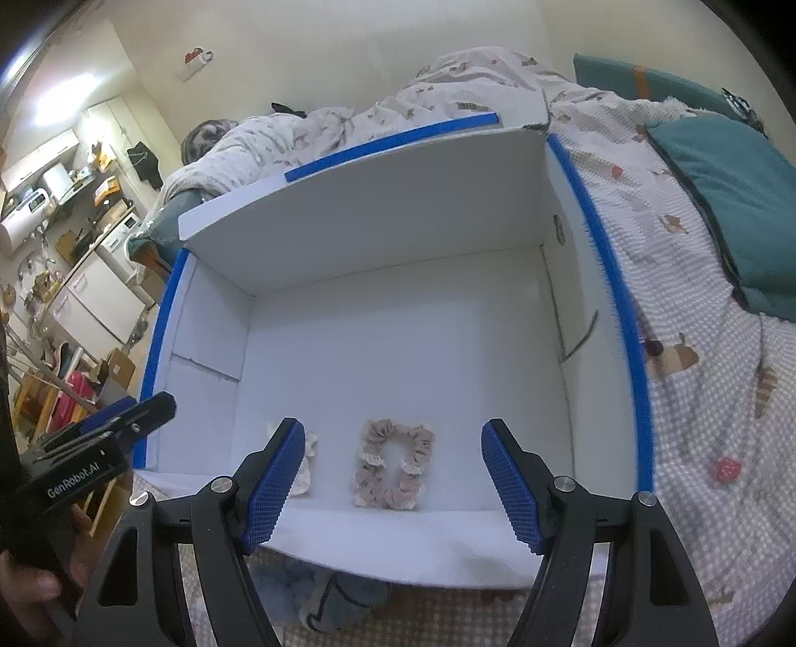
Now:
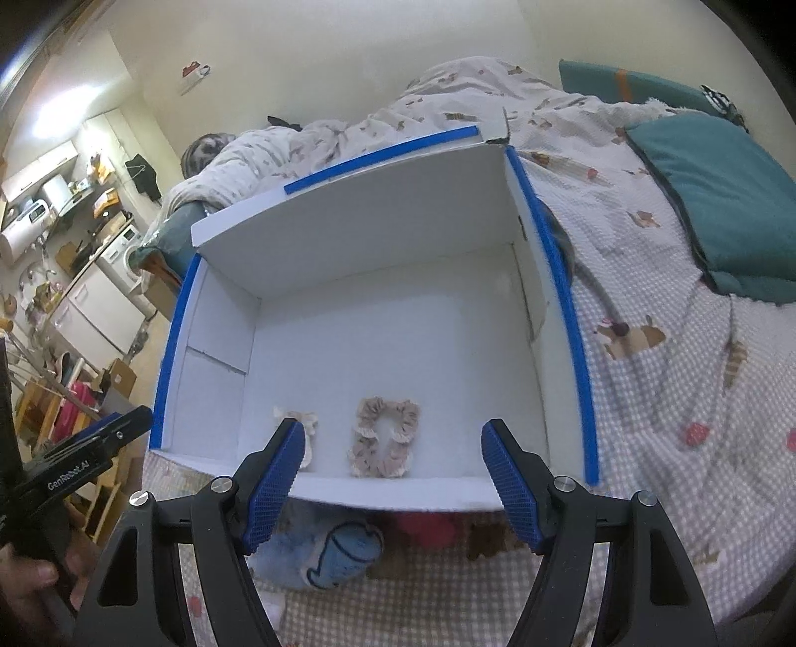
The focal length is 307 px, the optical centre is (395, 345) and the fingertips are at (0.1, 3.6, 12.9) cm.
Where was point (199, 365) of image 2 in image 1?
[185, 373]
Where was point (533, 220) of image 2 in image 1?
[584, 217]
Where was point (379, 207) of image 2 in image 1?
[393, 197]
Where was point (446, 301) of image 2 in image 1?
[465, 308]
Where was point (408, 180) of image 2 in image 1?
[429, 166]
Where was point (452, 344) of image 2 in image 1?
[472, 359]
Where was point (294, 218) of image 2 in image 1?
[293, 207]
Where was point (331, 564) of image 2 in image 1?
[334, 609]
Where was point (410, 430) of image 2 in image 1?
[422, 460]
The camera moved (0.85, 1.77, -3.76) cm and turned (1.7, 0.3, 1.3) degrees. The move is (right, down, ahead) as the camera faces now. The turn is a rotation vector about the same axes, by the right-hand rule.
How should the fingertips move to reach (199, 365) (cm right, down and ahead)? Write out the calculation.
Match in image 1: (185, 373)
Lens distortion: too large to triangulate
Depth ≈ 27.7 cm
Right of the camera ≈ -20.9 cm
Down from the camera ≈ 2.1 cm
From the fingertips = (right, down, depth) − fingertips = (-20.9, 2.1, 27.7) − (0.1, 3.6, 12.9) = (-21.0, -1.5, 14.8) cm
Between the fingers? no
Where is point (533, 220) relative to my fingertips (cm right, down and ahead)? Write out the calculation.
Match in image 1: (584, 217)
Lens distortion: too large to triangulate
Depth ≈ 15.5 cm
Right of the camera ≈ 8.0 cm
Down from the camera ≈ -7.3 cm
From the fingertips = (right, down, depth) − fingertips = (8.0, -7.3, 15.5) − (0.1, 3.6, 12.9) = (7.9, -10.9, 2.6) cm
Between the fingers? no
